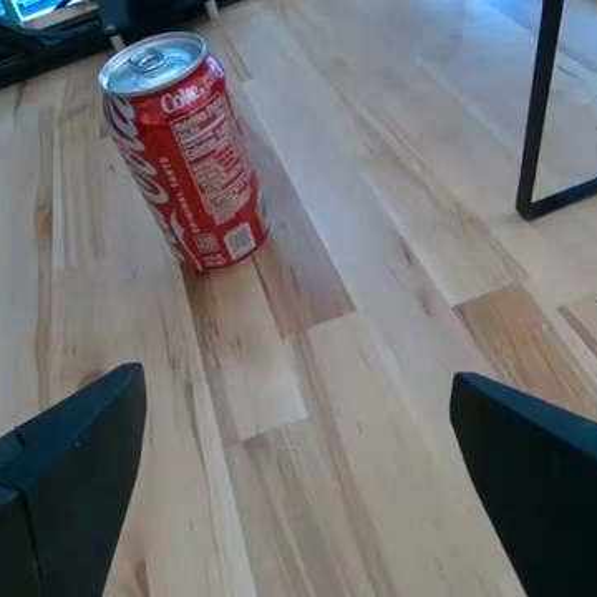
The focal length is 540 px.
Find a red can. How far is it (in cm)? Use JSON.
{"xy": [168, 101], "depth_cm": 24.8}
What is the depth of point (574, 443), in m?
0.074
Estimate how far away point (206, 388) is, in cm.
28.2
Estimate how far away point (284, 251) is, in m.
0.332
